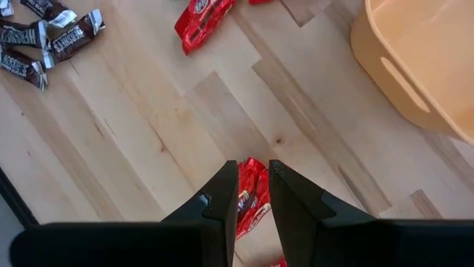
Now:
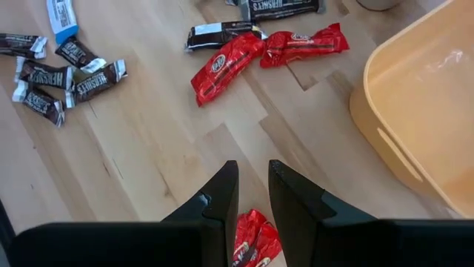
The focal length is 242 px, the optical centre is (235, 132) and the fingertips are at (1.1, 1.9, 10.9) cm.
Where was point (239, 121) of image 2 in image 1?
[231, 67]
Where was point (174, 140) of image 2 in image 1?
[164, 94]
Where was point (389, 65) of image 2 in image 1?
out of view
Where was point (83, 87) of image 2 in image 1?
[59, 44]
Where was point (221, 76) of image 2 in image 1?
[207, 17]
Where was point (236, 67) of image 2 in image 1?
[222, 5]
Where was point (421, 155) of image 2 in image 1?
[427, 82]
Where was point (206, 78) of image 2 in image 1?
[190, 21]
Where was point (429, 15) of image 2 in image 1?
out of view
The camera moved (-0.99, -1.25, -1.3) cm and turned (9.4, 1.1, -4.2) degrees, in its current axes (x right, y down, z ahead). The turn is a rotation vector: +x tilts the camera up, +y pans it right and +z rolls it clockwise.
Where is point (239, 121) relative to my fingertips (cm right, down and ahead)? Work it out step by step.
Match in image 1: (231, 67)
Lens distortion: small
Corrected for the turn = (231, 67) rotated by (-9.4, -1.1, 4.2) degrees = (230, 108)
Disparity in y = 108 - 121 = -13 px
Pixels from centre = 108 - 132 = -24 px
Depth = (focal length × move down - pixels from centre × move ahead) / disparity = (242 × (-1.25) - (-24) × (-1.3)) / (-13) = (-302.5 - 31.2) / (-13) = -333.7 / (-13) = 25.7 cm
Right of the camera = (x - centre x) × depth / focal length = (239 - 235) × 25.7 / 242 = 0.4 cm
Down from the camera = (y - centre y) × depth / focal length = (121 - 132) × 25.7 / 242 = -1.2 cm
From the fingertips = (right, down, depth) - fingertips = (0.4, -1.2, 25.7) - (1.1, 1.9, 10.9) = (-0.7, -3.1, 14.8) cm
If I closed now, would that point be between the fingertips? no
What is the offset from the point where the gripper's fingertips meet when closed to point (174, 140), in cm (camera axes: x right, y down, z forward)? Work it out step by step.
Match in image 1: (164, 94)
Lens distortion: small
Corrected for the turn = (164, 94) rotated by (-9.4, -1.1, 4.2) degrees = (161, 129)
Disparity in x = 161 - 174 = -13 px
Pixels from centre = 161 - 235 = -74 px
Depth = (focal length × move right - pixels from centre × move ahead) / disparity = (242 × (-0.99) - (-74) × (-1.3)) / (-13) = (-239.58 - 96.2) / (-13) = -335.78 / (-13) = 25.8 cm
Right of the camera = (x - centre x) × depth / focal length = (174 - 235) × 25.8 / 242 = -6.5 cm
Down from the camera = (y - centre y) × depth / focal length = (140 - 132) × 25.8 / 242 = 0.9 cm
From the fingertips = (right, down, depth) - fingertips = (-6.5, 0.9, 25.8) - (1.1, 1.9, 10.9) = (-7.6, -1.0, 14.9) cm
If I closed now, would that point be between the fingertips? no
